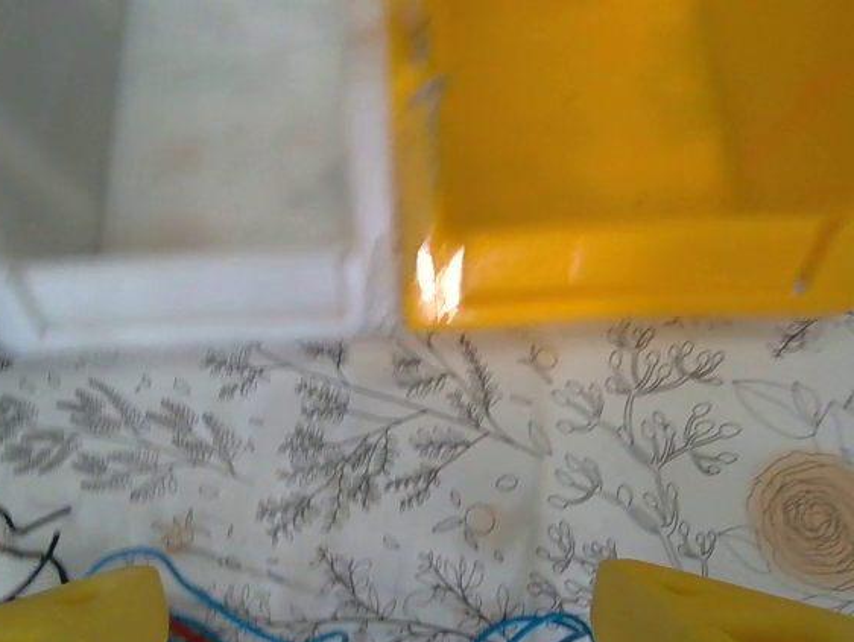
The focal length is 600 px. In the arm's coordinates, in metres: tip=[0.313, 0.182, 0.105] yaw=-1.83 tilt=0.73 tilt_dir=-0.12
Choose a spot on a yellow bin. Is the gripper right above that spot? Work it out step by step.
Yellow bin: at (611, 139)
Spot straight below the gripper: (414, 564)
Gap right in the picture ≈ 0.073 m
Gap up in the picture ≈ 0.137 m
Picture right, in the arm's axes = (cos(yaw), sin(yaw)) = (cos(-1.83), sin(-1.83)) = (-0.256, -0.967)
Picture up, in the arm's axes = (-sin(yaw), cos(yaw)) = (0.967, -0.256)
Move = gap right × picture right + gap up × picture up = 0.073 × (-0.256, -0.967) + 0.137 × (0.967, -0.256) = (0.114, -0.106) m
New position = tip + move = (0.313, 0.182) + (0.114, -0.106) = (0.427, 0.076) m
Distance to move = √(0.114² + (-0.106)²) = 0.156 m
Lined up (within 0.02 m)? 0.156 ≥ 0.02, so no
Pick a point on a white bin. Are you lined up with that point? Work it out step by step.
White bin: at (186, 152)
Spot straight below the gripper: (414, 564)
Gap right in the picture ≈ -0.079 m
Gap up in the picture ≈ 0.146 m
Picture right, in the arm's axes = (cos(yaw), sin(yaw)) = (cos(-1.83), sin(-1.83)) = (-0.256, -0.967)
Picture up, in the arm's axes = (-sin(yaw), cos(yaw)) = (0.967, -0.256)
Move = gap right × picture right + gap up × picture up = -0.079 × (-0.256, -0.967) + 0.146 × (0.967, -0.256) = (0.161, 0.039) m
New position = tip + move = (0.313, 0.182) + (0.161, 0.039) = (0.474, 0.221) m
Distance to move = √(0.161² + 0.039²) = 0.166 m
Lined up (within 0.02 m)? 0.166 ≥ 0.02, so no
